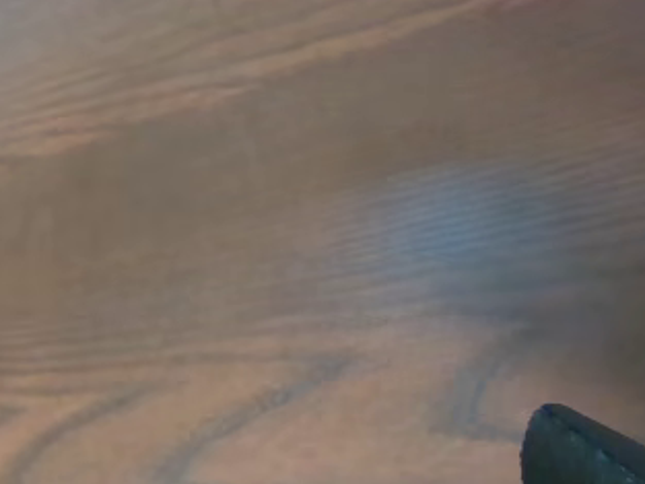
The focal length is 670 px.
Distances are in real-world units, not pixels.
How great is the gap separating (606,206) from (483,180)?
5.3 cm

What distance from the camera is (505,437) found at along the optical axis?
295 millimetres

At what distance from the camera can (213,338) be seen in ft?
1.140

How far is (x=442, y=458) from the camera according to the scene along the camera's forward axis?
0.296m

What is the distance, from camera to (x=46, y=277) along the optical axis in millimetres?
395

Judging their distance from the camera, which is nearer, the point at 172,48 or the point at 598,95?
the point at 598,95

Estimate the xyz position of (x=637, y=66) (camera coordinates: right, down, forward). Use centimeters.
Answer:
(14.7, -8.4, 35.1)

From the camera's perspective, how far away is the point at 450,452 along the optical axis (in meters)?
0.297

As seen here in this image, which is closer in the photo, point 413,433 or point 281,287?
point 413,433

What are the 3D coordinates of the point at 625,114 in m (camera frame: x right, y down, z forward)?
(0.137, -0.060, 0.342)

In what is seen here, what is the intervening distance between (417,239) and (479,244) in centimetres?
2.8

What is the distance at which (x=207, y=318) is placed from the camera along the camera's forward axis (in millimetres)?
353

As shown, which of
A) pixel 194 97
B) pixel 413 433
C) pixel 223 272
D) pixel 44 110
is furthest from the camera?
pixel 44 110

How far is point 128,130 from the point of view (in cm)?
42.8

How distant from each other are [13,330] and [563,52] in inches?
13.52

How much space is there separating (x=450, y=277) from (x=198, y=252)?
5.30 inches

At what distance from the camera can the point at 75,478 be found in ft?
1.093

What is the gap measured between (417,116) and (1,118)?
31.2 centimetres

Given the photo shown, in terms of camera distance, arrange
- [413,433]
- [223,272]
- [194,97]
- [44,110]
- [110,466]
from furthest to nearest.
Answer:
[44,110] > [194,97] > [223,272] > [110,466] > [413,433]

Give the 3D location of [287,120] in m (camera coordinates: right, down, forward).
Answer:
(-0.022, -0.072, 0.396)

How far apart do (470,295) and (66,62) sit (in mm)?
341

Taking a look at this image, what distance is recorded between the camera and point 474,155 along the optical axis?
0.353 metres
